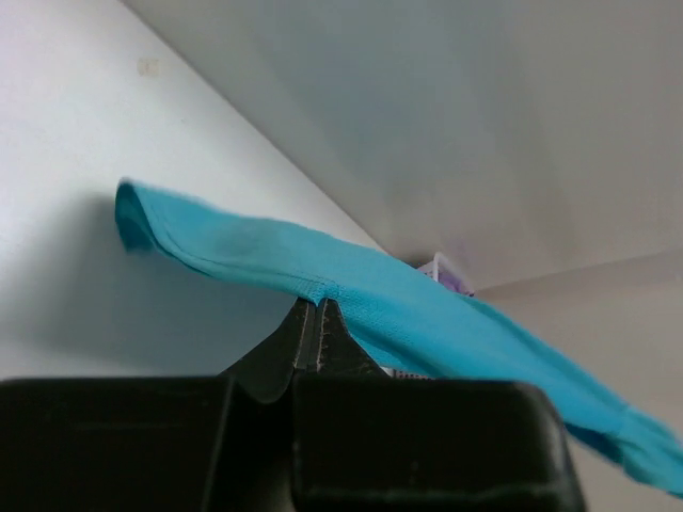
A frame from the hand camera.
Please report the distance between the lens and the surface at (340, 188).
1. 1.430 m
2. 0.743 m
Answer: 2.
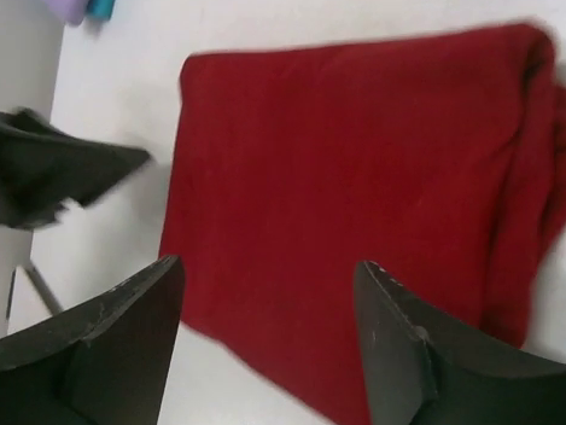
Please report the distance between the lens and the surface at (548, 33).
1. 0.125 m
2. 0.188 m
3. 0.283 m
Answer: 2.
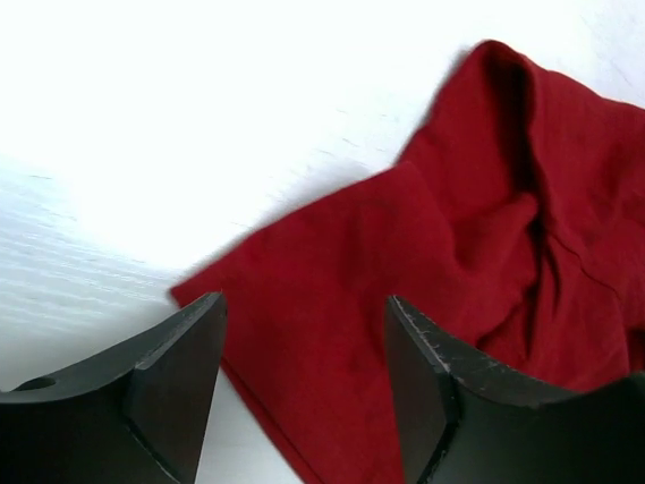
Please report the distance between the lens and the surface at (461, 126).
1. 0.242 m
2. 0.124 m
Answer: 1.
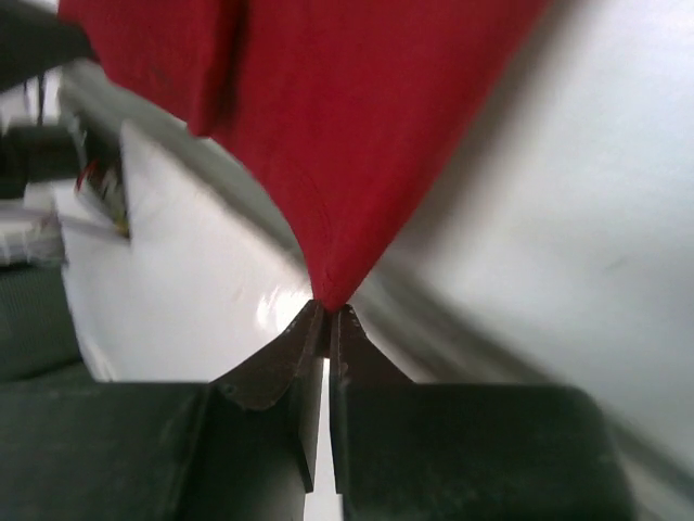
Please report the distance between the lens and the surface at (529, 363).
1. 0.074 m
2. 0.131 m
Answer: 2.
